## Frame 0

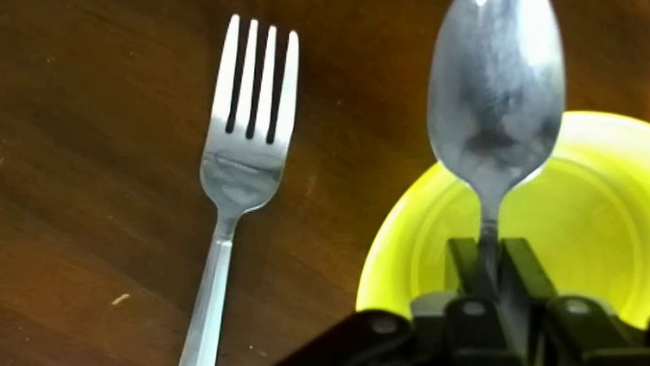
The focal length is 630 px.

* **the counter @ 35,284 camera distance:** 23.5 cm.
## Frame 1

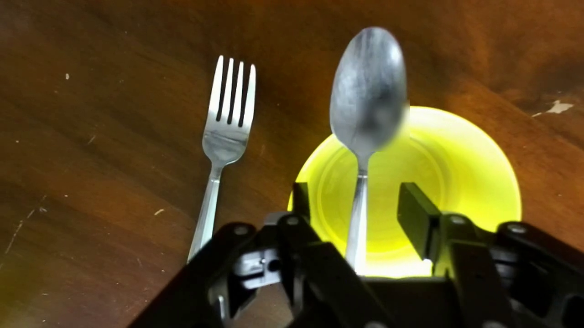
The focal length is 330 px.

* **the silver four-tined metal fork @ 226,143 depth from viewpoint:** 21.0 cm.
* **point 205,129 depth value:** 20.8 cm.
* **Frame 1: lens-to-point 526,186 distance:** 22.1 cm.
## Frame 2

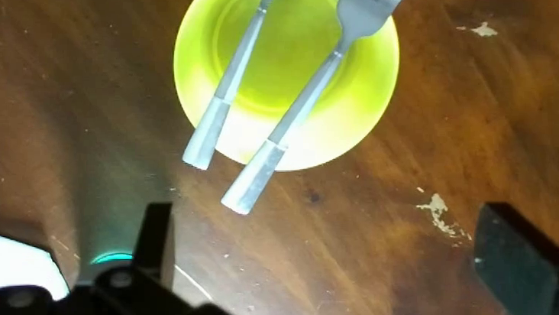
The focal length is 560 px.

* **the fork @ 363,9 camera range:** 27.8 cm.
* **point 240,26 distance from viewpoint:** 33.8 cm.
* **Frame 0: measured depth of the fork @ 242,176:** 22.1 cm.
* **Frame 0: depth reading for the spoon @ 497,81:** 14.9 cm.
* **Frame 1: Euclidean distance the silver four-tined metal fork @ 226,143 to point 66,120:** 10.0 cm.
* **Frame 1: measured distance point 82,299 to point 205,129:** 15.2 cm.
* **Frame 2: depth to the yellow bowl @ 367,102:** 33.7 cm.
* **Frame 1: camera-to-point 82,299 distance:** 23.5 cm.
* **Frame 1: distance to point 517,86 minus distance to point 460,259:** 11.2 cm.
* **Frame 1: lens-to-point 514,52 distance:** 20.2 cm.
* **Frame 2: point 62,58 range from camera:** 33.9 cm.
